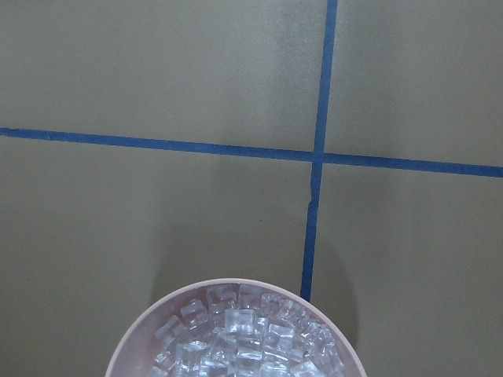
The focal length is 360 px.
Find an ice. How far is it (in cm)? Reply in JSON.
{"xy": [240, 320], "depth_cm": 29.1}
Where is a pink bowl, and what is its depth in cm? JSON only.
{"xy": [137, 349], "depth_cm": 29.8}
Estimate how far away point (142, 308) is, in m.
0.37
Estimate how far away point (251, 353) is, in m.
0.30
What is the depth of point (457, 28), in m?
0.36
